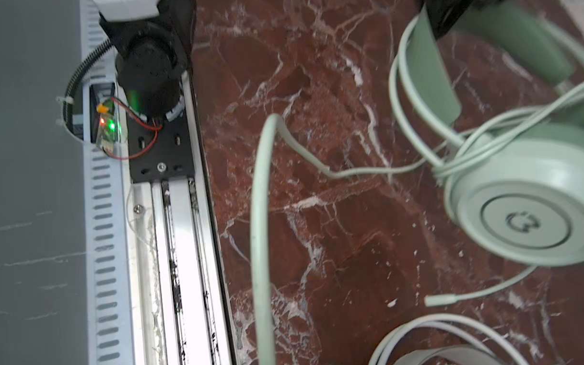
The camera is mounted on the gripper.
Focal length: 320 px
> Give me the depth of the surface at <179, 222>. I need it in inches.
The distance between the lens and the surface at <179, 222> is 13.7 inches.
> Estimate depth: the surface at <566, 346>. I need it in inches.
The z-distance from the camera to the surface at <566, 346> is 15.7 inches.
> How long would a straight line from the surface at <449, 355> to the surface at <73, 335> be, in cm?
distance from the surface at <449, 355> to the surface at <73, 335> is roughly 37.7 centimeters
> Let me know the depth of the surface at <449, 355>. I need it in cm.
The surface at <449, 355> lies at roughly 34.6 centimeters from the camera.
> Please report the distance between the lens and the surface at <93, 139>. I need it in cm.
Measured from the camera, the surface at <93, 139> is 35.9 centimeters away.
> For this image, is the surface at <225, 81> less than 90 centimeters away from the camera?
Yes.
